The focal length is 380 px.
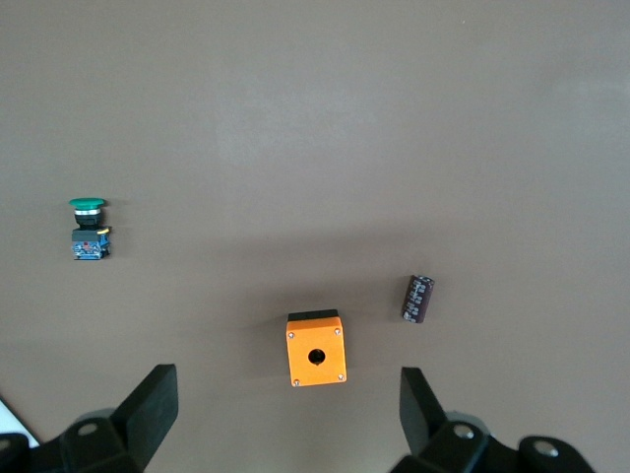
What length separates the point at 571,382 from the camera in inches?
22.95

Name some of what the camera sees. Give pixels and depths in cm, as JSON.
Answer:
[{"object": "dark cylinder", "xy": [417, 298], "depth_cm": 52.2}, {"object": "green-capped button", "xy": [90, 229], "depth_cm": 48.5}]

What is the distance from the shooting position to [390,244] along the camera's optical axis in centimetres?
53.1

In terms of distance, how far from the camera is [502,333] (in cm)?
56.3

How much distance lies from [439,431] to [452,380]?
0.522 m

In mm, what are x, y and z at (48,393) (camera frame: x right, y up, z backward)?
(-392, -227, -550)

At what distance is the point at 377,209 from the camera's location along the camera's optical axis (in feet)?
1.710

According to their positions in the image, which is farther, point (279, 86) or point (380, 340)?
point (380, 340)

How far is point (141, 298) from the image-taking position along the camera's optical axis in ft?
1.738

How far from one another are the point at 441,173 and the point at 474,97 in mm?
108

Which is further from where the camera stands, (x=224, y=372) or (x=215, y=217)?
(x=224, y=372)

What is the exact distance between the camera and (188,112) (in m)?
0.488

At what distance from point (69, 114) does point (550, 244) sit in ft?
2.214

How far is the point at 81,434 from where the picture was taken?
10.3 cm

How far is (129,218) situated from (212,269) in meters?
0.129

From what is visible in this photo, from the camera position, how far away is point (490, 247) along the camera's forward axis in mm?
538

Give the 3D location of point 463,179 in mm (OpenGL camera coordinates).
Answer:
(199, 79, -519)

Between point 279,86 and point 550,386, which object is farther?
point 550,386
